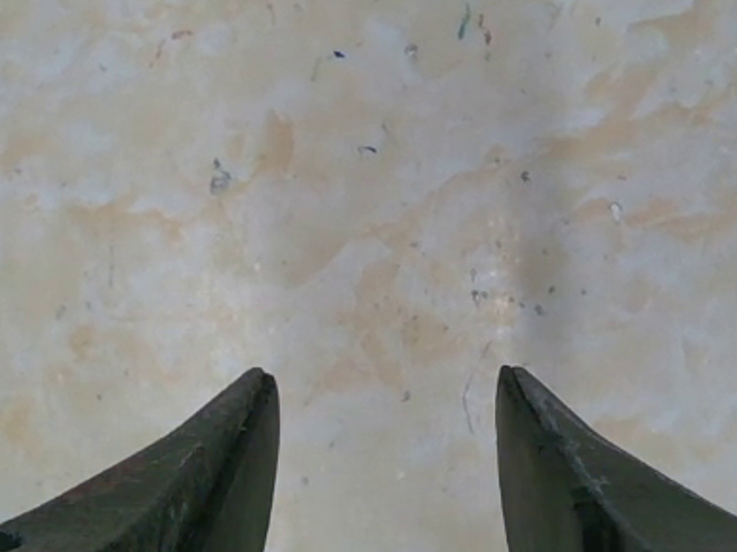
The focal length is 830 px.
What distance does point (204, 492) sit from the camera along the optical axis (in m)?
0.093

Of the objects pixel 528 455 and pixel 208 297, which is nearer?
pixel 528 455

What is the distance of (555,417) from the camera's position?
0.379ft

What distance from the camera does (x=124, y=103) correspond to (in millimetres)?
310

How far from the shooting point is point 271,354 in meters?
0.298

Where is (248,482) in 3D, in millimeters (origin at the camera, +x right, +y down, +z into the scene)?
(-17, 29, 119)

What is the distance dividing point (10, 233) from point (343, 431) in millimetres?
157

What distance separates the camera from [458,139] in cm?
26.8

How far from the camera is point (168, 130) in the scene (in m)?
0.305

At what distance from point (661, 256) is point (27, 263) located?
239mm

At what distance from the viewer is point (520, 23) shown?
0.849 feet

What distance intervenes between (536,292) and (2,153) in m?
0.216

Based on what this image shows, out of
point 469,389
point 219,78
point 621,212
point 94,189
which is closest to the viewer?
point 621,212

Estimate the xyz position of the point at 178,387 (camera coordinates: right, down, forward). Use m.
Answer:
(-0.071, 0.042, 0.312)

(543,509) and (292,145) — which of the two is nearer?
(543,509)

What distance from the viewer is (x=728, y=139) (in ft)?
0.789

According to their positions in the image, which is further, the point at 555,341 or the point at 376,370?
the point at 376,370

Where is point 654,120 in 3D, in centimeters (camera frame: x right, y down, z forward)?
(8.7, -4.7, 24.7)

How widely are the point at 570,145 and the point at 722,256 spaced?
5.7 cm

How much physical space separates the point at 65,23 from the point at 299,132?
10.6 centimetres

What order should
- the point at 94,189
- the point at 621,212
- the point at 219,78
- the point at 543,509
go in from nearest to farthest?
the point at 543,509
the point at 621,212
the point at 219,78
the point at 94,189

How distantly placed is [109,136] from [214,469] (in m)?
0.241

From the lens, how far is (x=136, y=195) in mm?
312
